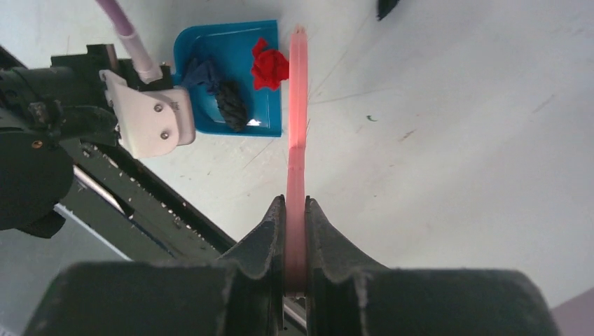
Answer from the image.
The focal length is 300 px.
Operator: the depth at the red scrap located at column 269, row 67, in inches?
Robot: 12.9 inches
Operator: Is the pink brush located at column 298, row 119 nearer to the point the photo was taken from than point column 440, row 266? Return a boolean.
Robot: true
Operator: Can you tell how far point column 114, row 248 is from the camera, in inches?
Robot: 18.1 inches
